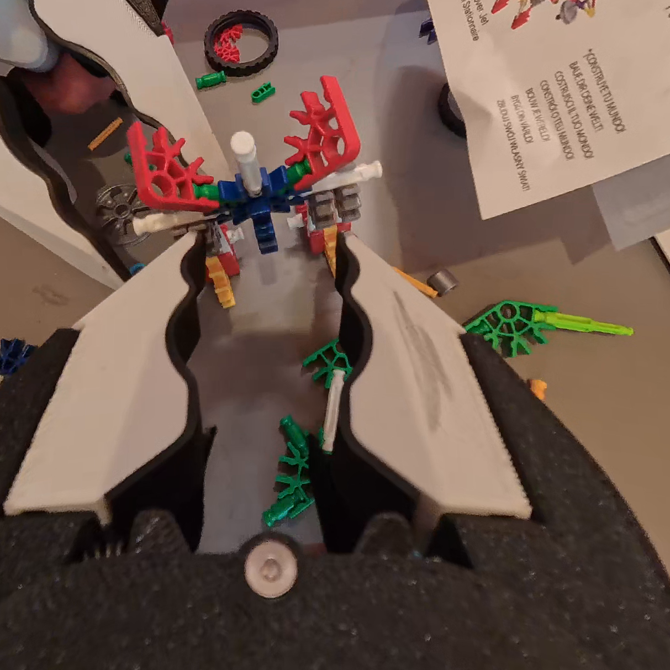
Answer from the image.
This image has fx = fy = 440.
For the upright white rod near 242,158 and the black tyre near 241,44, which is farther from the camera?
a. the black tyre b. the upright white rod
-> a
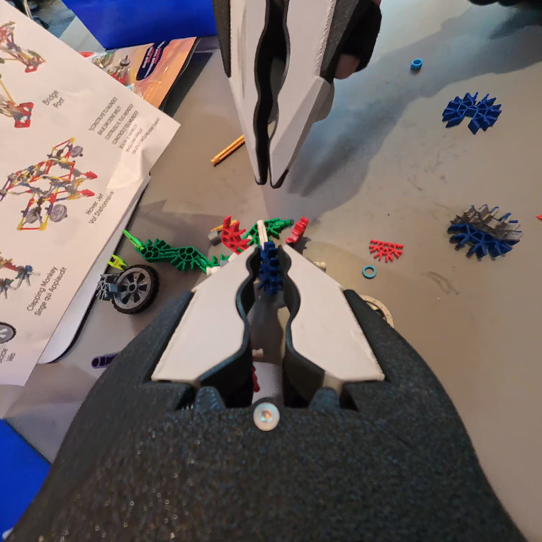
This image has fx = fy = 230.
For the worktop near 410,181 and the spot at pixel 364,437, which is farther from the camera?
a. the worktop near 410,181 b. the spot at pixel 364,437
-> a
